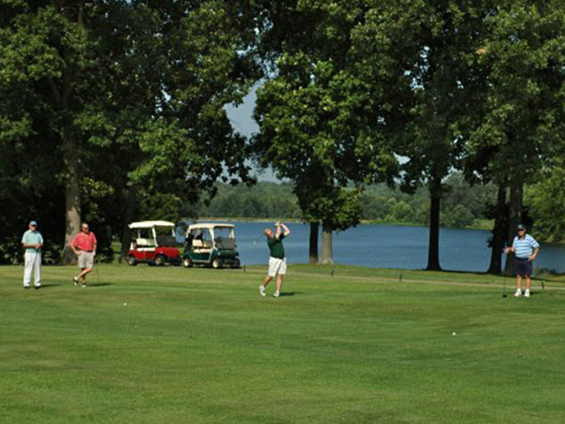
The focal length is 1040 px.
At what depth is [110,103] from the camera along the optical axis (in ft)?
193

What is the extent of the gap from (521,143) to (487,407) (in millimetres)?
39537

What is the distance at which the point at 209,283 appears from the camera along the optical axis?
3851 centimetres

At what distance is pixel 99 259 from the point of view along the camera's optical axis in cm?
7542

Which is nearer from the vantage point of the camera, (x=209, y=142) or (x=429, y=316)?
(x=429, y=316)

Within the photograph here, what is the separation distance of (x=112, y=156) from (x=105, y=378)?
45811mm

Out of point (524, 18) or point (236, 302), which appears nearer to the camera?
point (236, 302)

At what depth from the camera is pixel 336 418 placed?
42.0 ft

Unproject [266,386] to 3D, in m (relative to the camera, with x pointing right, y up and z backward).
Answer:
(-0.23, -2.55, -15.26)

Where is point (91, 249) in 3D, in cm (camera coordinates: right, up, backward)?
(-638, -125, -3493)

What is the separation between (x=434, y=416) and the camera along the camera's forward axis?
42.7ft

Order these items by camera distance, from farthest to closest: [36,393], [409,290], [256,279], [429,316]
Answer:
[256,279] → [409,290] → [429,316] → [36,393]

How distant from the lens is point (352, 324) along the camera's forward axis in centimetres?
2460

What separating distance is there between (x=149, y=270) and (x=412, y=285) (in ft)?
51.7

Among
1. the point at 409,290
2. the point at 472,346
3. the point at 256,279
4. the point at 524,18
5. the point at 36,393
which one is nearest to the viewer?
the point at 36,393

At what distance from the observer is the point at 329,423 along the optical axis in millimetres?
12537

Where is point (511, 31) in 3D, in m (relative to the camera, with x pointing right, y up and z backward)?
(11.04, 8.71, -50.40)

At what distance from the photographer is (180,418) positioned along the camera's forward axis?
499 inches

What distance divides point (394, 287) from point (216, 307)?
10.7 metres

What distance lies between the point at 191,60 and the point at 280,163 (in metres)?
7.70

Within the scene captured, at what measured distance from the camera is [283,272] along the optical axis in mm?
31281

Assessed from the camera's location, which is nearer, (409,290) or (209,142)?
(409,290)

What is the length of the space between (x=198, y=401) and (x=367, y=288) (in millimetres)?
22775
